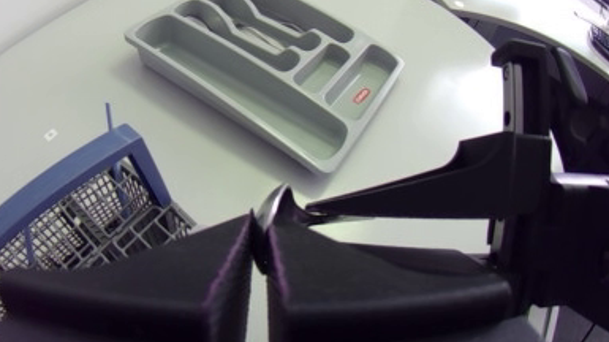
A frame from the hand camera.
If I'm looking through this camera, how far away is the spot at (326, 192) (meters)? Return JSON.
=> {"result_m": 0.438}
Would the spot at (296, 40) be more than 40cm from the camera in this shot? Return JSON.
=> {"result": true}
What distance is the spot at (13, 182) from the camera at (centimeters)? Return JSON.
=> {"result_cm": 34.6}
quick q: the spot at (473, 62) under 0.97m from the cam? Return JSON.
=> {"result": true}
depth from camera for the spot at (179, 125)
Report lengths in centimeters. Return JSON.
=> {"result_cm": 44.9}
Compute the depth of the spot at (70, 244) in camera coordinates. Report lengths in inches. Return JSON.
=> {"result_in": 8.8}
